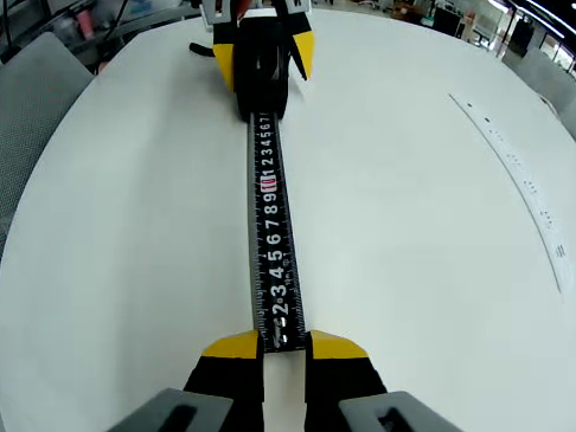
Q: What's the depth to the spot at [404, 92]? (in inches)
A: Its depth is about 10.3 inches.
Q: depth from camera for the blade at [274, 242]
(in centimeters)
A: Roughly 13.8 centimeters.
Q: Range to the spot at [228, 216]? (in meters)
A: About 0.165 meters from the camera.
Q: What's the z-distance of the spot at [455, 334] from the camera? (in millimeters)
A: It's about 125 millimeters away.
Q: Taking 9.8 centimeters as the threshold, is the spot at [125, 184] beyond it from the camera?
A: yes
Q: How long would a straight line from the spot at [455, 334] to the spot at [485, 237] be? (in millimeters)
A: Roughly 90 millimeters.
